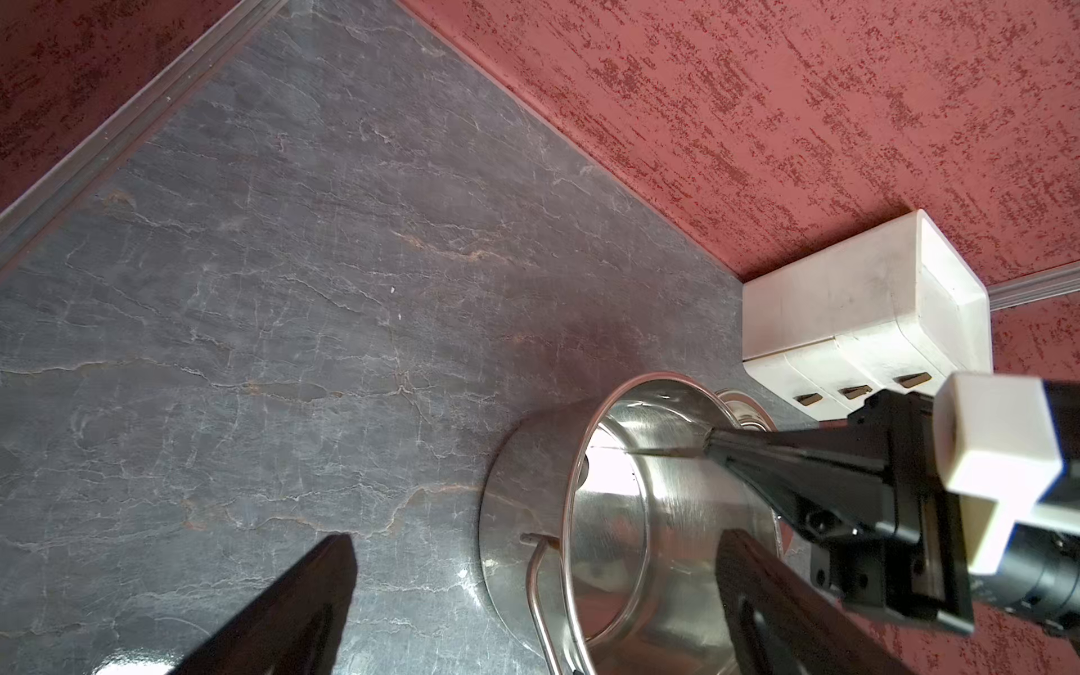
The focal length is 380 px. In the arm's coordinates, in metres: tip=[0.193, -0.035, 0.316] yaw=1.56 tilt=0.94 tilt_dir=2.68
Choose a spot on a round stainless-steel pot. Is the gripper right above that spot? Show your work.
Round stainless-steel pot: at (609, 507)
Going straight down, the gripper lands at: (363, 498)
Error right in the picture ≈ 0.289 m
Error up in the picture ≈ -0.017 m
Picture right, in the arm's axes = (cos(yaw), sin(yaw)) = (cos(1.56), sin(1.56)) = (0.011, 1.000)
Picture up, in the arm's axes = (-sin(yaw), cos(yaw)) = (-1.000, 0.011)
Move = error right × picture right + error up × picture up = 0.289 × (0.011, 1.000) + (-0.017) × (-1.000, 0.011) = (0.020, 0.289) m
Target = tip + move = (0.193, -0.035) + (0.020, 0.289) = (0.213, 0.254) m
Distance to move = √(0.020² + 0.289²) = 0.290 m
Lined up (within 0.02 m)? 0.290 ≥ 0.02, so no
